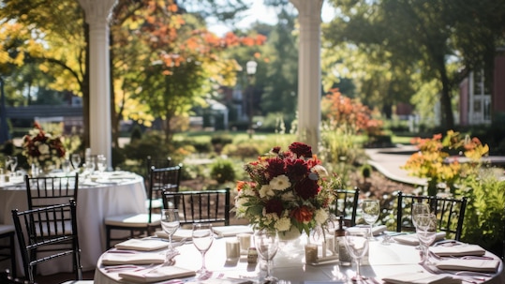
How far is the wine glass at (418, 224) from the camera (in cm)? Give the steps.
Endpoints: (419, 202), (419, 249)
Actual size ≈ 26.8 cm
Apparent size = 249 − 202 = 47 px
Focal length ≈ 620 px
Depth = focal length × actual size / apparent size = 620 × 26.8 / 47 = 353.5 cm
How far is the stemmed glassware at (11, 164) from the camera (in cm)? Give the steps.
Endpoints: (11, 156), (11, 172)
Actual size ≈ 18.8 cm
Apparent size = 172 − 156 = 16 px
Depth = focal length × actual size / apparent size = 620 × 18.8 / 16 = 728.5 cm
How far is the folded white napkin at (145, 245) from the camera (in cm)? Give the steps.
Endpoints: (115, 245), (168, 244)
Actual size ≈ 31.3 cm
Apparent size = √((168 − 115)² + (245 − 244)²) = 53 px
Depth = focal length × actual size / apparent size = 620 × 31.3 / 53 = 366.2 cm
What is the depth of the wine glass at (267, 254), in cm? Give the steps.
Endpoints: (266, 229), (266, 278)
Actual size ≈ 22.4 cm
Apparent size = 278 − 229 = 49 px
Depth = focal length × actual size / apparent size = 620 × 22.4 / 49 = 283.4 cm
